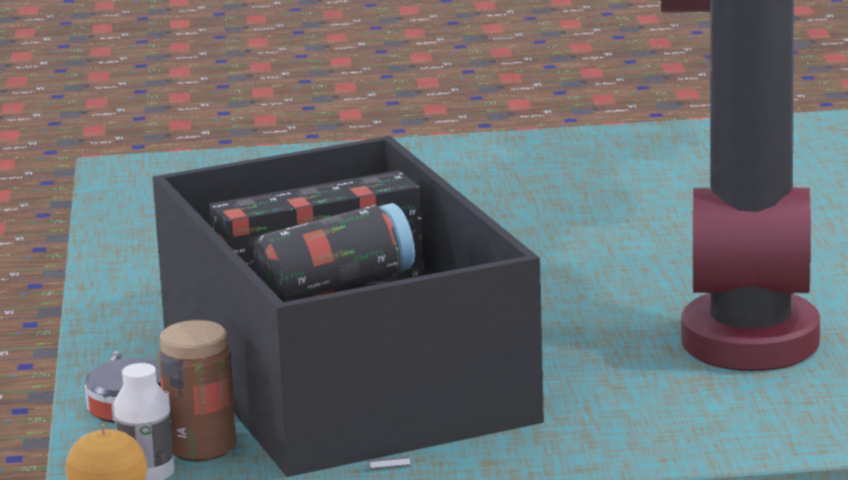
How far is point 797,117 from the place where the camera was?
11.399ft

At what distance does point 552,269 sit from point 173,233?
447mm

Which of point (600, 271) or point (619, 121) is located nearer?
point (600, 271)

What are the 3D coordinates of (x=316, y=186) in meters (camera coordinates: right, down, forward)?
(-0.108, -0.054, 2.836)

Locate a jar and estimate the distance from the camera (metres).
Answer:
[335, 252], 2.676 metres

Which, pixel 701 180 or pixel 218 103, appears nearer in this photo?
pixel 701 180

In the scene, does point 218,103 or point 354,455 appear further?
point 218,103

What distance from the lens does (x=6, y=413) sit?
169.02 inches

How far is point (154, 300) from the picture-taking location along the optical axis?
3011 millimetres

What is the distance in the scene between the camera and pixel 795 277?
2.765 metres

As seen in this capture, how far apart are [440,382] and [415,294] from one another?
9.6 cm

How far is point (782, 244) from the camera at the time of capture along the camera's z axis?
2.752m

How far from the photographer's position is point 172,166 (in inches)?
133.59

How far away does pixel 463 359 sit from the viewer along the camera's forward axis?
2639mm

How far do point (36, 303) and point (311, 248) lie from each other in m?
2.090

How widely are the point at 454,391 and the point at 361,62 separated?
10.531 ft

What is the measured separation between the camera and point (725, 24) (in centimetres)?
274.9

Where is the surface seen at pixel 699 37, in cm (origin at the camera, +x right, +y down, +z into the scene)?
(57.3, -42.1, 588.5)
